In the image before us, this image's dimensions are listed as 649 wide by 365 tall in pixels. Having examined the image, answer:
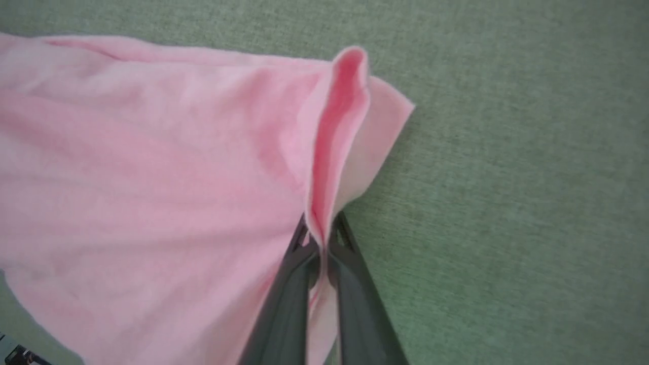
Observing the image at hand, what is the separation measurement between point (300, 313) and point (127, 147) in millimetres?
112

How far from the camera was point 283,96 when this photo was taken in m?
0.107

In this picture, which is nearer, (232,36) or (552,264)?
(552,264)

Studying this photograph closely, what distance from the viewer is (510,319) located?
0.106m

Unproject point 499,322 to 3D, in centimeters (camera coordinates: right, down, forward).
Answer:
(7.8, 6.2, 10.6)

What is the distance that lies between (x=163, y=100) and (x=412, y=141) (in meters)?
0.113

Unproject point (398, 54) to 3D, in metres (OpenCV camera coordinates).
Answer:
(0.035, -0.060, 0.116)

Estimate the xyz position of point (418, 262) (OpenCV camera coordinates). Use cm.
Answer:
(4.2, 3.6, 11.0)

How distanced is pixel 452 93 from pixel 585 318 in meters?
0.116

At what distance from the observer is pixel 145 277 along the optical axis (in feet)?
0.381

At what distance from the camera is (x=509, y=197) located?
107mm

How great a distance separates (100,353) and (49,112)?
0.403ft

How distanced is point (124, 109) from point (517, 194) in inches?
7.10

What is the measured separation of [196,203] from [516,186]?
0.143 metres

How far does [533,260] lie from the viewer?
10.5cm

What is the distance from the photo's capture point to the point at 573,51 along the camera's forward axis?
0.359ft

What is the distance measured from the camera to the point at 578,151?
0.106 meters

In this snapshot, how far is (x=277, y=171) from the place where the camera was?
0.359ft

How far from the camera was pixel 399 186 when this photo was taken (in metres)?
0.112
